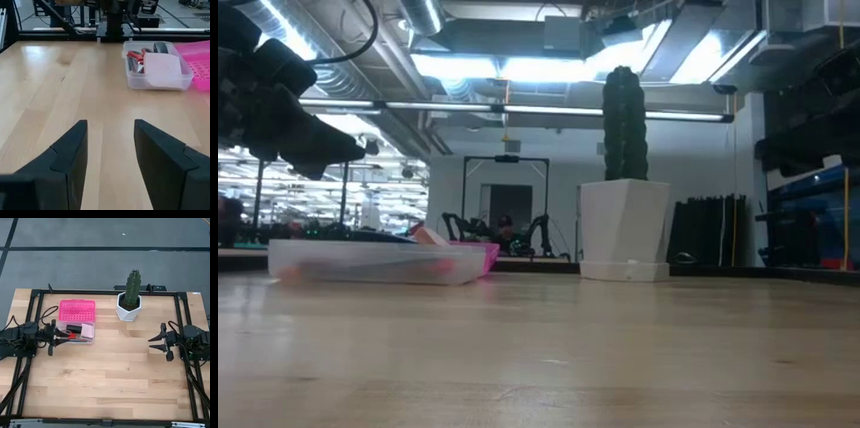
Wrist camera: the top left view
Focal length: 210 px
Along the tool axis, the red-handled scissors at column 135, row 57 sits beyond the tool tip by 42 cm.
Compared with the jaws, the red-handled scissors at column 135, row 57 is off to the right.
